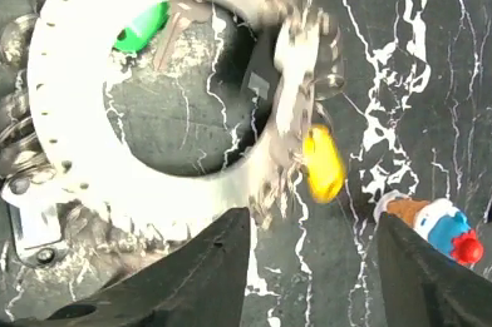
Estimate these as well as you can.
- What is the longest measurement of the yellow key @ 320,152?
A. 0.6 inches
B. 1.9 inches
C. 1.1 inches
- B
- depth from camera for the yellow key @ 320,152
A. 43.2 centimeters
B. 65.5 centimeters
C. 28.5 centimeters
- C
